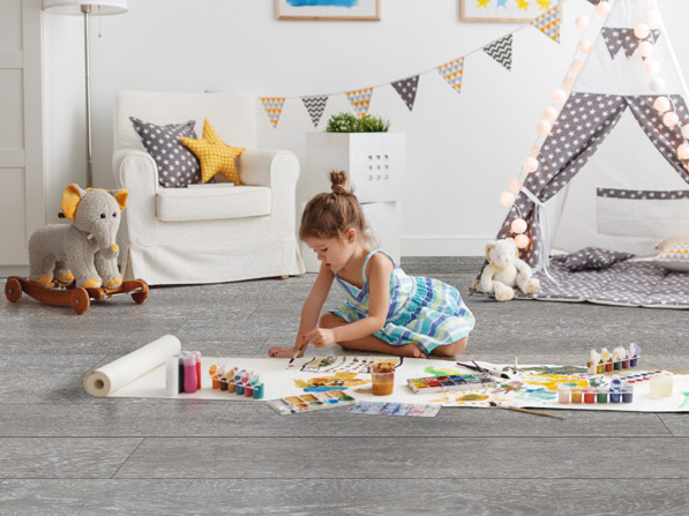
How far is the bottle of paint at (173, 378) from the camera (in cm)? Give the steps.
Opposite edges: (173, 356), (173, 396)
Real size ≈ 9.6 cm
Size in the image = 396 - 356 = 40 px
Focal length ≈ 1060 px
Depth = focal length · real size / size in the image = 1060 · 9.6 / 40 = 254.4 cm
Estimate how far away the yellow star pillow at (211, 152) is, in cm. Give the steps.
Opposite edges: (185, 147), (243, 148)
Real size ≈ 25.3 cm
Size in the image = √((243 - 185)² + (148 - 147)²) = 58 px
Depth = focal length · real size / size in the image = 1060 · 25.3 / 58 = 462.4 cm
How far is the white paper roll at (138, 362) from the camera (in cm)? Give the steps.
Opposite edges: (85, 391), (181, 344)
Real size ≈ 25.7 cm
Size in the image = √((181 - 85)² + (391 - 344)²) = 107 px
Depth = focal length · real size / size in the image = 1060 · 25.7 / 107 = 254.6 cm
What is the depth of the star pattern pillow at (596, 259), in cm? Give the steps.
Opposite edges: (559, 260), (635, 255)
Real size ≈ 33.3 cm
Size in the image = √((635 - 559)² + (260 - 255)²) = 76 px
Depth = focal length · real size / size in the image = 1060 · 33.3 / 76 = 464.4 cm
